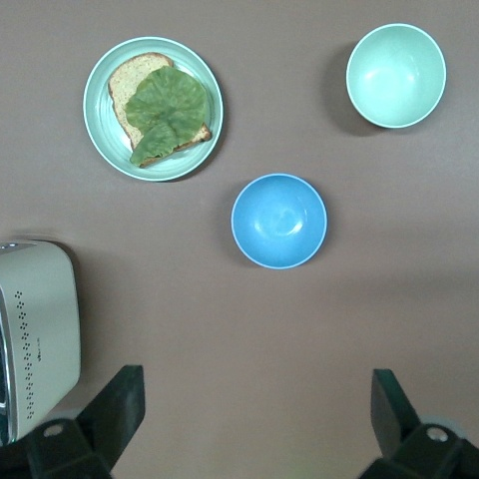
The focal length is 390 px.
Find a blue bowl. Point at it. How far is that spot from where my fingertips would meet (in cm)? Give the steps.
Where the fingertips would meet: at (258, 390), depth ~ 16.4 cm
Blue bowl: at (277, 217), depth ~ 59.3 cm
Ahead = object depth - fingertip depth = 59.3 - 16.4 = 42.9 cm
Right of the fingertips ~ 0.3 cm
Down from the fingertips ~ -10.3 cm
Straight-line distance = sqrt(ahead**2 + right**2 + down**2) = sqrt(42.9**2 + 0.3**2 + (-10.3)**2) = 44.1 cm
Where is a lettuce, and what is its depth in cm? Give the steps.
Pixel: (167, 105)
Edge pixels: (162, 68), (170, 152)
Size in the image = sqrt((170 - 162)**2 + (152 - 68)**2) = 84 px
Physical size ~ 11.7 cm
Depth = focal length * physical size / size in the image = 390 * 11.7 / 84 = 54.3 cm
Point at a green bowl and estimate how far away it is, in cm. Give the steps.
Pixel: (395, 72)
Edge pixels: (396, 24), (396, 128)
Size in the image = 128 - 24 = 104 px
Physical size ~ 13.5 cm
Depth = focal length * physical size / size in the image = 390 * 13.5 / 104 = 50.6 cm
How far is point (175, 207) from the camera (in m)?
0.596
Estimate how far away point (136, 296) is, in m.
0.615
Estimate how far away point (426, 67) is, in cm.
53.7
